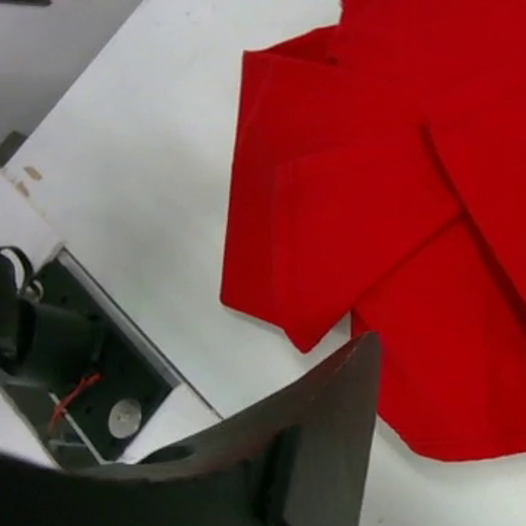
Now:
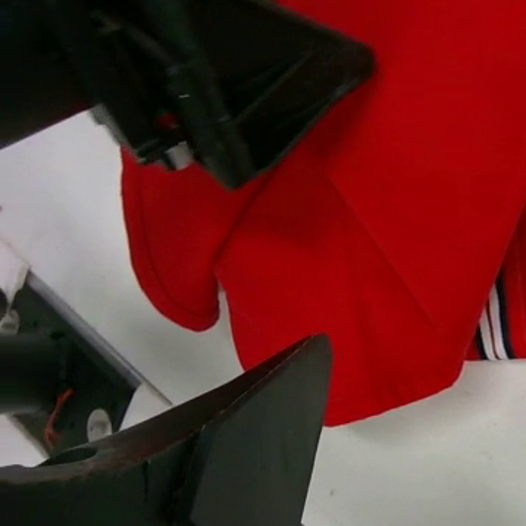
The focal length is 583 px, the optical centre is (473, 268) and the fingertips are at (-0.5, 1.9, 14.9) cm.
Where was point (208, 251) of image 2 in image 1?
[356, 289]
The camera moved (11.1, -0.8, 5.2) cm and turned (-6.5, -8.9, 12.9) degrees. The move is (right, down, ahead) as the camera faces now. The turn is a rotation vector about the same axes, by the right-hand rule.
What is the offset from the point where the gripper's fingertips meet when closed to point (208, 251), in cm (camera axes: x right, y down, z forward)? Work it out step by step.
Same point in image 1: (356, 289)
Lens distortion: small
Without the rotation = (356, 289) rotated by (6.5, 8.9, -12.9) degrees = (448, 239)
Parallax in x = 448 - 208 = 240 px
Pixels from centre = 448 - 473 = -25 px
Depth = (focal length * move right - pixels from centre * move ahead) / parallax = (583 * 11.1 - (-25) * 5.2) / 240 = (6471.3 - (-130)) / 240 = 6601.3 / 240 = 27.5 cm
Right of the camera = (x - centre x) * depth / focal length = (208 - 473) * 27.5 / 583 = -12.5 cm
Down from the camera = (y - centre y) * depth / focal length = (251 - 268) * 27.5 / 583 = -0.8 cm
From the fingertips = (right, down, depth) - fingertips = (-12.5, -0.8, 27.5) - (-0.5, 1.9, 14.9) = (-12.0, -2.7, 12.6) cm
Between the fingers? no
